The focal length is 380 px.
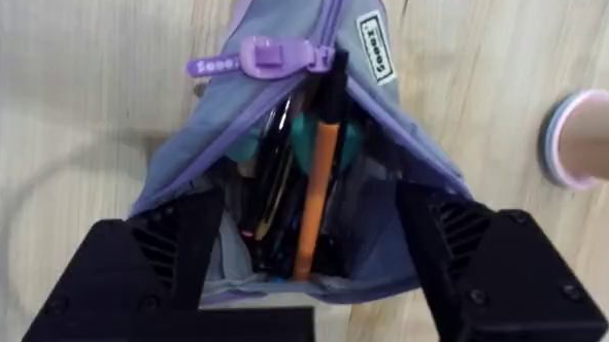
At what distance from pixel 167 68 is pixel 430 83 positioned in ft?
0.586

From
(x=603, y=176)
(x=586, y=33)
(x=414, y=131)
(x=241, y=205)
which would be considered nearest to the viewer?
(x=414, y=131)

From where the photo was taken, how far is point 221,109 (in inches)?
7.12

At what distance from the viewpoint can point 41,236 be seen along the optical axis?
222 mm

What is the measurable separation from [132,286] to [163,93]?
0.439 feet

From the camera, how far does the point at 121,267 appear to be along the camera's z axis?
0.134 m

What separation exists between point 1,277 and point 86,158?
3.32 inches

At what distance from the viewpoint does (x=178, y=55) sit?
0.224 meters

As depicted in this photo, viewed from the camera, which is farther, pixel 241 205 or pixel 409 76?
pixel 409 76

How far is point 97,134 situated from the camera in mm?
220

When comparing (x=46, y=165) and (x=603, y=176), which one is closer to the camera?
(x=46, y=165)

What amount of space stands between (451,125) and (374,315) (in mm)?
158

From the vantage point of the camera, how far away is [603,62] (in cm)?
31.0

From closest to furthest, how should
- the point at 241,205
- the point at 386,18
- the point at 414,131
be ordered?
the point at 414,131 < the point at 241,205 < the point at 386,18

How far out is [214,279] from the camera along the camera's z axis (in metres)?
0.207

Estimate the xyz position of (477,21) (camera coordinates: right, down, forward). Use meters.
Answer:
(0.126, -0.109, 0.272)

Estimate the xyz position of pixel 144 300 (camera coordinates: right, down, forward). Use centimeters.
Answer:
(-5.1, 4.1, 12.1)

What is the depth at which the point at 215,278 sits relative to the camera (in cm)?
20.7

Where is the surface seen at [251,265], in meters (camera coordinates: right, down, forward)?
(-0.030, 0.054, 0.215)

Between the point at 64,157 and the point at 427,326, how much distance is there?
11.36 inches

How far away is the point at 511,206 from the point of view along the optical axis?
0.311 metres

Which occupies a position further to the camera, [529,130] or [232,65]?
[529,130]

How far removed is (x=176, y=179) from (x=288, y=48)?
80mm
